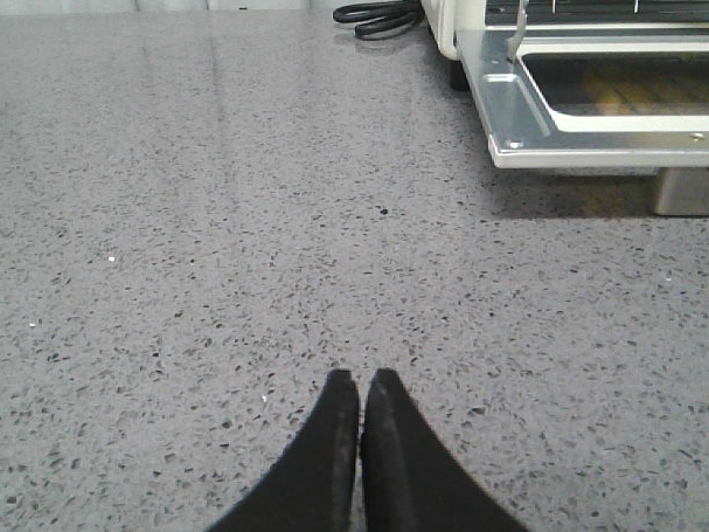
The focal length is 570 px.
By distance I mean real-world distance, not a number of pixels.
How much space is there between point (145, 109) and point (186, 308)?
0.216 meters

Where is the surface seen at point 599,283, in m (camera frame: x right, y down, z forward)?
(0.094, 0.007, 0.220)

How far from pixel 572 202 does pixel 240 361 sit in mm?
170

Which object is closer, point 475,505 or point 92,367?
point 475,505

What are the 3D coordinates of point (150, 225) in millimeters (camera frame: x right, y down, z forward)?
(-93, -19, 263)

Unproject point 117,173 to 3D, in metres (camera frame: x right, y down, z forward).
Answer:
(-0.124, -0.049, 0.305)

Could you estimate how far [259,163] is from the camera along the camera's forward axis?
1.023 feet

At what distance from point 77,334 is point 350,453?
0.512ft

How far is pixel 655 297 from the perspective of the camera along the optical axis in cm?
21.3

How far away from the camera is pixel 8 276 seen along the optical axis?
23.5cm

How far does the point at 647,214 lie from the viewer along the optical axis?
259 millimetres

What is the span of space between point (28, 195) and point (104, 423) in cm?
16.5

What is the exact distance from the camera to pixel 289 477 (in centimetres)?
7.6

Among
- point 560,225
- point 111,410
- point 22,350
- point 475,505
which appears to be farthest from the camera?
point 560,225

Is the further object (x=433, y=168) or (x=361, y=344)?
(x=433, y=168)

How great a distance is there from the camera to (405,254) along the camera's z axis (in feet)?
0.785

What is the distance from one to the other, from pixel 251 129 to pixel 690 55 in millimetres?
262

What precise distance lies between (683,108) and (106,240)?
338 mm

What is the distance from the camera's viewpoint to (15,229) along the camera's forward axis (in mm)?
263

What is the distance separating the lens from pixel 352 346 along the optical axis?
0.646 ft

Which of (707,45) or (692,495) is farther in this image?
(707,45)

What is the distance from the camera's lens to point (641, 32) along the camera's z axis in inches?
13.69

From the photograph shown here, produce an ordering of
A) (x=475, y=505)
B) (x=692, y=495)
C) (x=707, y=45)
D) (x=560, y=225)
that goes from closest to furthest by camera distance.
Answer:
1. (x=475, y=505)
2. (x=692, y=495)
3. (x=560, y=225)
4. (x=707, y=45)
